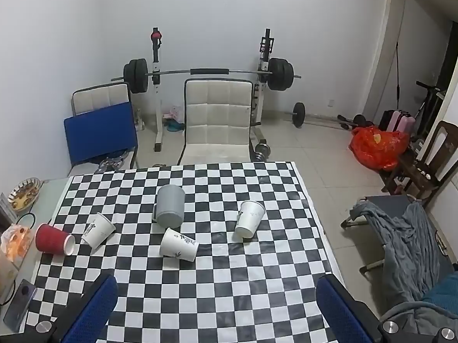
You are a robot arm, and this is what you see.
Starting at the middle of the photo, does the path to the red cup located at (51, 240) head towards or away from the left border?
towards
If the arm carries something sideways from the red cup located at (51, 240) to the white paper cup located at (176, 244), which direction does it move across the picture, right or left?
right
